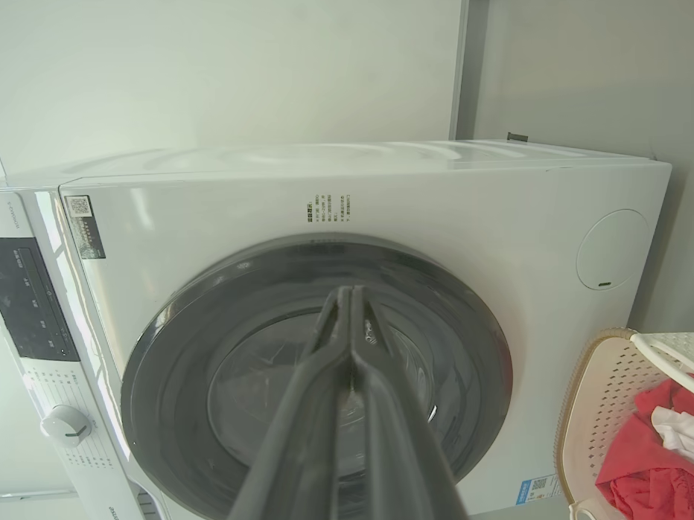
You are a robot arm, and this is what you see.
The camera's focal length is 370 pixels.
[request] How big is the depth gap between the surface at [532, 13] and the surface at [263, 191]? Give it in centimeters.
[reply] 34.3 cm
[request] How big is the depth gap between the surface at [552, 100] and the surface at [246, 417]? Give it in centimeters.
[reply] 18.6 cm
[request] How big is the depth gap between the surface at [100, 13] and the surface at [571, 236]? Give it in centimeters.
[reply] 38.6 cm
